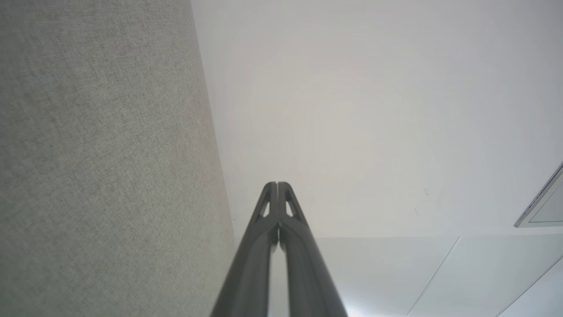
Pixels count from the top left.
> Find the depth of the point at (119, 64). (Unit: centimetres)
Around 17.0 centimeters.
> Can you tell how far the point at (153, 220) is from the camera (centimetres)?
Around 21.3 centimeters.
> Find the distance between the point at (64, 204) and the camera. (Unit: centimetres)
Around 13.0 centimeters.
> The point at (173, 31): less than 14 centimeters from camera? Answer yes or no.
No.
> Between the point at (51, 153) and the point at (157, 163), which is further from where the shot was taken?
The point at (157, 163).
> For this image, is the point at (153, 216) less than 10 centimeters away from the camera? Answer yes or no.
No.
